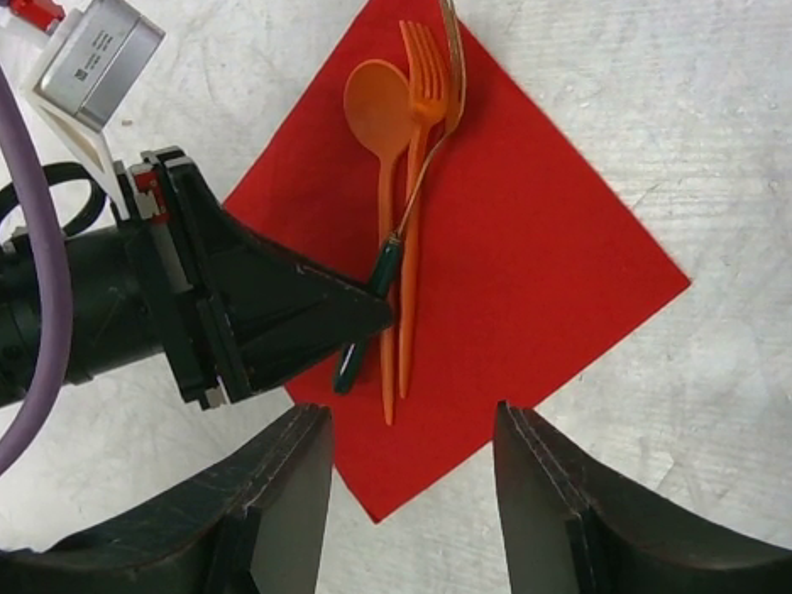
For a loop over y counting down from height-1 in top-left-origin pixel coordinates, which is reached first, the orange fork @ [420, 58] or the dark green handle @ [383, 273]? -> the dark green handle
Would turning the camera right reduce the error in centring the red paper napkin @ [535, 261]? -> yes
With scissors working up from the picture's bottom, which of the dark green handle @ [383, 273] or the orange fork @ [420, 58] do they reach first? -> the dark green handle
